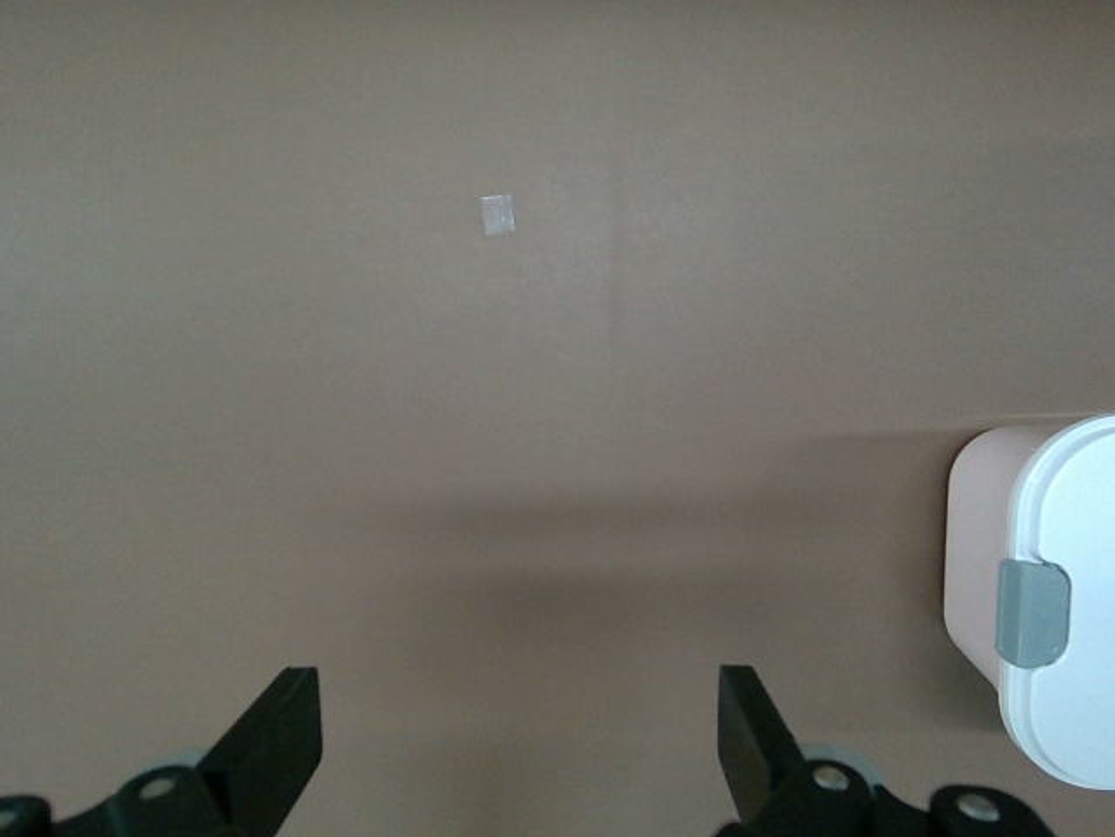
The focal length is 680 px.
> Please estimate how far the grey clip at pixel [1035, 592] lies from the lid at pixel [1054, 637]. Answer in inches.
1.2 inches
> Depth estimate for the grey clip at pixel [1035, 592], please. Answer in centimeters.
40.5 centimeters
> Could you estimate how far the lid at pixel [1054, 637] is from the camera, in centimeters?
40.7 centimeters
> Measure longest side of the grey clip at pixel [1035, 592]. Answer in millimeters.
66 millimeters
